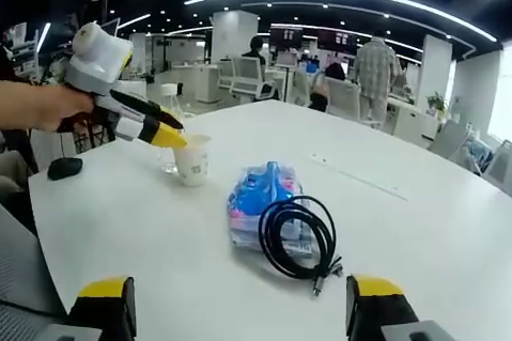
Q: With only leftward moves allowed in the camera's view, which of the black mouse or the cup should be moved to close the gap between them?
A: the cup
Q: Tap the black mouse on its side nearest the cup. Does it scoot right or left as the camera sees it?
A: left
